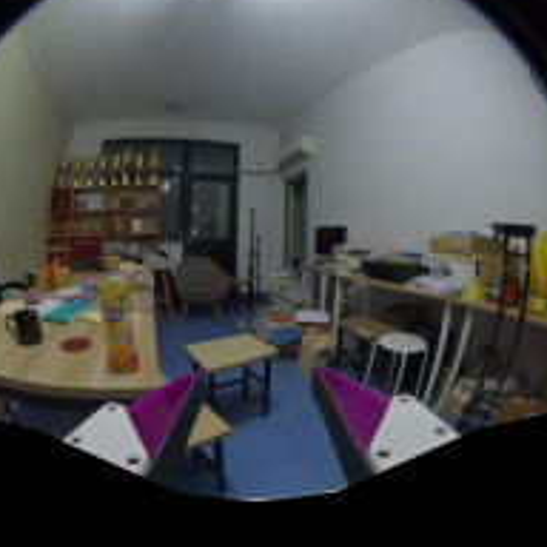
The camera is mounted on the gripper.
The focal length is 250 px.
nearest pick (point x=98, y=223, the blue floor near x=274, y=448): the blue floor near x=274, y=448
the bottle near x=109, y=294 distance from viewpoint: 0.36 m
camera-nearest of the orange-filled cup near x=123, y=348 and the low wooden table near x=232, y=357: the orange-filled cup
point x=323, y=471 distance from the orange-filled cup near x=123, y=348: 1.06 m
